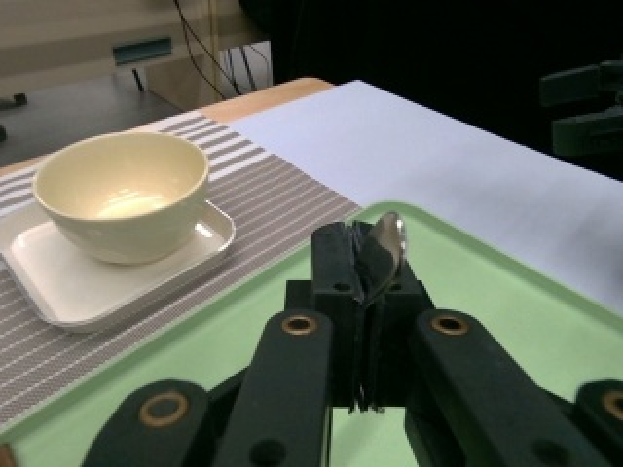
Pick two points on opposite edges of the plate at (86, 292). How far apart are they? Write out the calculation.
Actual size ≈ 14.7 cm
Edges: (8, 267), (213, 267)
Apparent size = 213 − 8 = 205 px
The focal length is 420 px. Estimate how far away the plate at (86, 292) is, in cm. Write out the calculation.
Depth = focal length × actual size / apparent size = 420 × 14.7 / 205 = 30.1 cm
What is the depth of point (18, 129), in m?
1.709
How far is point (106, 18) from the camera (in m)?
1.315
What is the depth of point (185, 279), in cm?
31.0
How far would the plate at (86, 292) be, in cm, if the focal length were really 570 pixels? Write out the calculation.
Depth = focal length × actual size / apparent size = 570 × 14.7 / 205 = 40.9 cm
